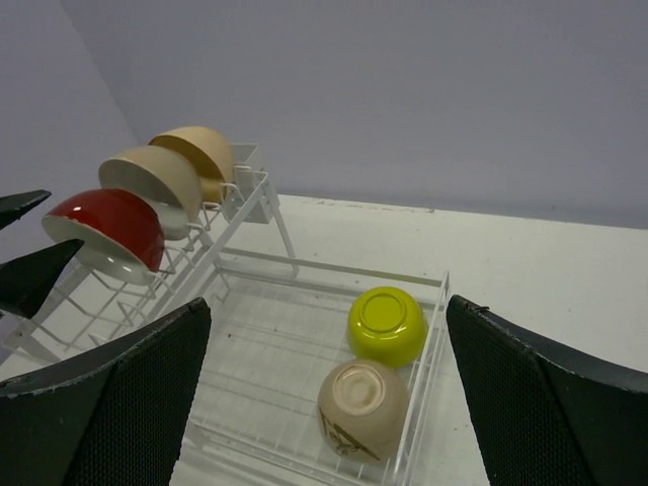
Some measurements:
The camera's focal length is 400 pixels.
**Find the depth of the yellow-green bowl at (387, 324).**
19.8 inches

**Depth of pixel (361, 431) from the viewer?**
16.3 inches

**If I'm looking through this camera, how far away is pixel (217, 285)?**
29.1 inches

**Depth of pixel (443, 321) from the viewer?**
23.1 inches

**What's the z-distance of pixel (489, 187) from the camera?**
28.8 inches

